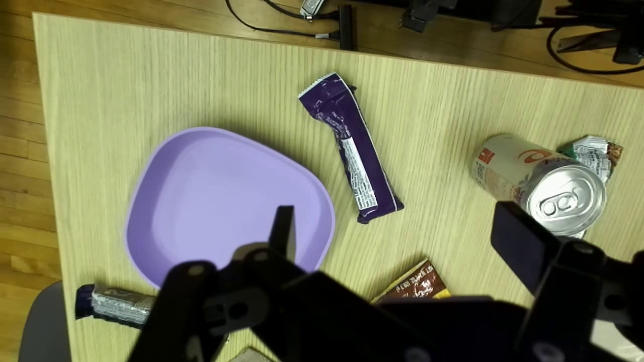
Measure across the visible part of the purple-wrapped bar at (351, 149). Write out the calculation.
True span: about 13.8 cm
Endpoints: (318, 80), (383, 214)
Span in the image = sqrt((383 - 318)^2 + (214 - 80)^2) = 149 px
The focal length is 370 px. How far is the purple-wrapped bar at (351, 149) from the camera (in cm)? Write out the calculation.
Depth = focal length * true span / span in the image = 370 * 13.8 / 149 = 34.3 cm
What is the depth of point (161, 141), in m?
0.35
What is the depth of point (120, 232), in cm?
38.2
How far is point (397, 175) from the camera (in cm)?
35.9
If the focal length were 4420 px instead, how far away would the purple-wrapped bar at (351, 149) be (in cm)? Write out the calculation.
Depth = focal length * true span / span in the image = 4420 * 13.8 / 149 = 409.4 cm
